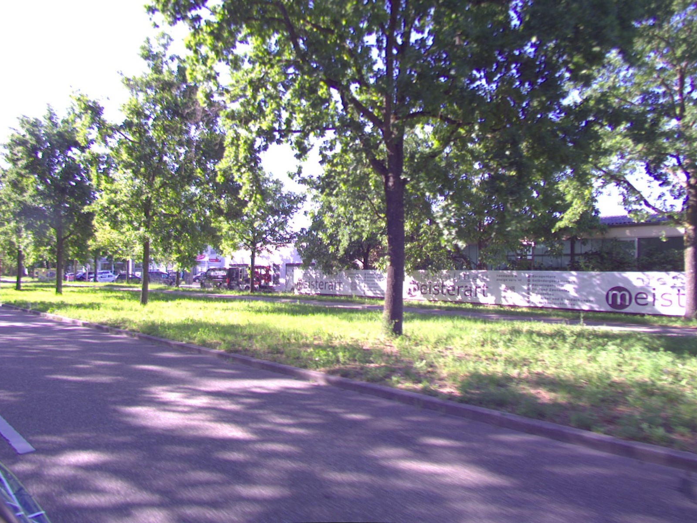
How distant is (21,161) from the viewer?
22.5 meters

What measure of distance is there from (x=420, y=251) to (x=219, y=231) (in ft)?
35.7

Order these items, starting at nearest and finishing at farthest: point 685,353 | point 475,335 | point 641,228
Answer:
point 685,353
point 475,335
point 641,228

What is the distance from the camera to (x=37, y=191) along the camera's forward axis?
21970 mm

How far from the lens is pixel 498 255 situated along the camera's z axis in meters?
19.8

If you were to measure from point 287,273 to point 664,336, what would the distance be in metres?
27.6

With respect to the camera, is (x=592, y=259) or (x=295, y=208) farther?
(x=295, y=208)

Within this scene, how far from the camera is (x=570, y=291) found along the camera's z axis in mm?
18534

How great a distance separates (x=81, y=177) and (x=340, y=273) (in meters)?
15.5

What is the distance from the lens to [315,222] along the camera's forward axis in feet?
97.0

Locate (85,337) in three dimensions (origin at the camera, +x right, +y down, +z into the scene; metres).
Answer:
(-6.28, 1.76, 10.33)

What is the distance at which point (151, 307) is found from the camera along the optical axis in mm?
16652

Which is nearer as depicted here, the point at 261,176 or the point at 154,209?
the point at 261,176

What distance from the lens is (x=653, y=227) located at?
2091 cm

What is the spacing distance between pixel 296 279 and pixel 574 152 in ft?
80.3

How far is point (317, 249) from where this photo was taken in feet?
93.8

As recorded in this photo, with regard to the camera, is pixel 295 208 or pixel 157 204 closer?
pixel 157 204

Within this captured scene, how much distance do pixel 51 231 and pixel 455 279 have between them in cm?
2475

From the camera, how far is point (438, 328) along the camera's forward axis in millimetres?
10279

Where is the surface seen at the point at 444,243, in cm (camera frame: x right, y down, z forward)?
(187, -34, 846)

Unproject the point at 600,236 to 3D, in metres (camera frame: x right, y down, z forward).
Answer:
(12.97, -1.28, 22.44)

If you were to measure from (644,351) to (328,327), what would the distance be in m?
6.43

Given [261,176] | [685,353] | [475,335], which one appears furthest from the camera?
[261,176]
